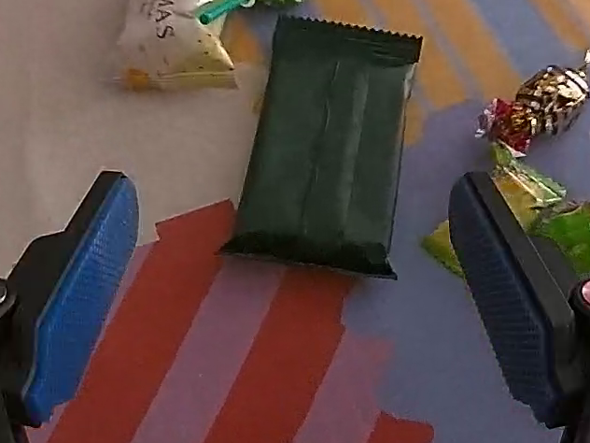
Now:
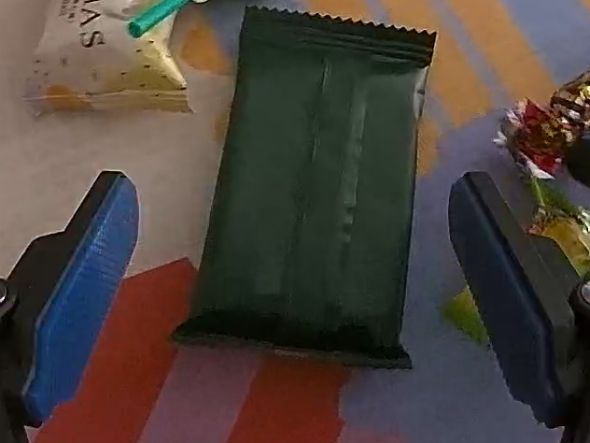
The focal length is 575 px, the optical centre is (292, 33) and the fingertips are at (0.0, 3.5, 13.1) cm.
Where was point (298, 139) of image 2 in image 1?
[315, 113]
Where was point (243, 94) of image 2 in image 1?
[274, 80]
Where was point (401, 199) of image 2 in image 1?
[392, 159]
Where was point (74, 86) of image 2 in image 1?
[147, 68]
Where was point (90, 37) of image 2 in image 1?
[163, 31]
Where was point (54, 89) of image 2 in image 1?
[131, 70]
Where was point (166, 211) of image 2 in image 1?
[214, 165]
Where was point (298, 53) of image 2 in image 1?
[316, 51]
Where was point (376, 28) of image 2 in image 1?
[377, 33]
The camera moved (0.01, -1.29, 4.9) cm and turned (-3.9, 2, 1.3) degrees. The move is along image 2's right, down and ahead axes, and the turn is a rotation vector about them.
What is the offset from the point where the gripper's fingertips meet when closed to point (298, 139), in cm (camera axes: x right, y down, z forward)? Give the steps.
Match in image 1: (315, 113)
Lens distortion: small
Without the rotation = (315, 113) rotated by (3.9, -2, -1.3) degrees = (296, 73)
Parallax in y = 73 - 139 = -66 px
Pixels from centre = 73 - 33 = 40 px
Depth = (focal length * move down - pixels from centre * move ahead) / parallax = (575 * (-1.29) - 40 * 4.9) / (-66) = (-741.75 - 196) / (-66) = -937.75 / (-66) = 14.2 cm
Right of the camera = (x - centre x) * depth / focal length = (298 - 292) * 14.2 / 575 = 0.1 cm
Down from the camera = (y - centre y) * depth / focal length = (139 - 33) * 14.2 / 575 = 2.6 cm
From the fingertips = (right, down, depth) - fingertips = (0.1, 2.6, 14.2) - (0.0, 3.5, 13.1) = (0.1, -0.9, 1.1) cm
Between the fingers? maybe
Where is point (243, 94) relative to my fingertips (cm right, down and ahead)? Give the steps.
Match in image 1: (274, 80)
Lens distortion: small
Without the rotation = (274, 80) rotated by (3.9, -2, -1.3) degrees = (255, 41)
Parallax in y = 41 - 94 = -53 px
Pixels from centre = 41 - 33 = 8 px
Depth = (focal length * move down - pixels from centre * move ahead) / parallax = (575 * (-1.29) - 8 * 4.9) / (-53) = (-741.75 - 39.2) / (-53) = -780.95 / (-53) = 14.7 cm
Right of the camera = (x - centre x) * depth / focal length = (243 - 292) * 14.7 / 575 = -1.3 cm
Down from the camera = (y - centre y) * depth / focal length = (94 - 33) * 14.7 / 575 = 1.6 cm
From the fingertips = (right, down, depth) - fingertips = (-1.3, 1.6, 14.7) - (0.0, 3.5, 13.1) = (-1.3, -1.9, 1.6) cm
Between the fingers? no
